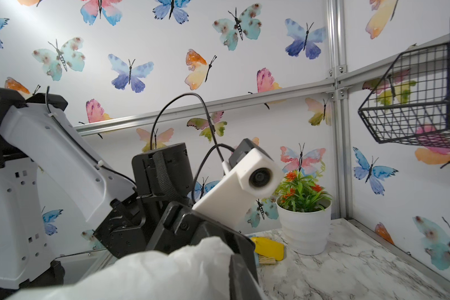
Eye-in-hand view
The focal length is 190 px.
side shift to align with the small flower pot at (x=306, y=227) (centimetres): right: 22.0
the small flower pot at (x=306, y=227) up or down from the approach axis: down
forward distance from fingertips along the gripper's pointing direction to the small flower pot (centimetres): 26.3
